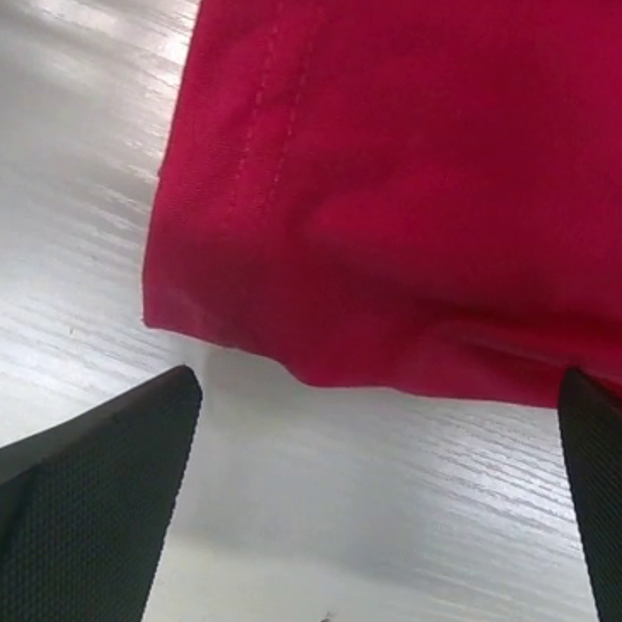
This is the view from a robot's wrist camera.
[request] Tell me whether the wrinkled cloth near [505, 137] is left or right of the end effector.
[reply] Right.
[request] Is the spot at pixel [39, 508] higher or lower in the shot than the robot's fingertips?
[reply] Lower.
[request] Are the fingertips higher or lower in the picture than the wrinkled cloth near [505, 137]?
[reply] Lower.
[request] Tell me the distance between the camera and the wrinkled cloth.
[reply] 5.4 inches.
